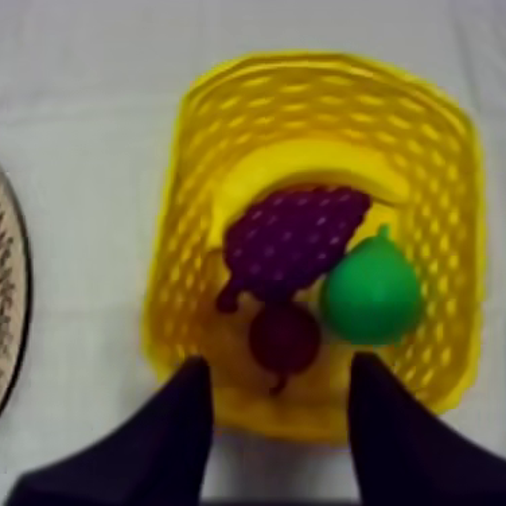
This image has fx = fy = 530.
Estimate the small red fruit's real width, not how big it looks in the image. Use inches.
About 2 inches across.

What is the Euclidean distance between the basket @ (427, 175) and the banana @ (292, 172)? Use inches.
Best guess: 4 inches.

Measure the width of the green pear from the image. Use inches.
About 3 inches.

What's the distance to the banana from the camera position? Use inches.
Its depth is about 14 inches.

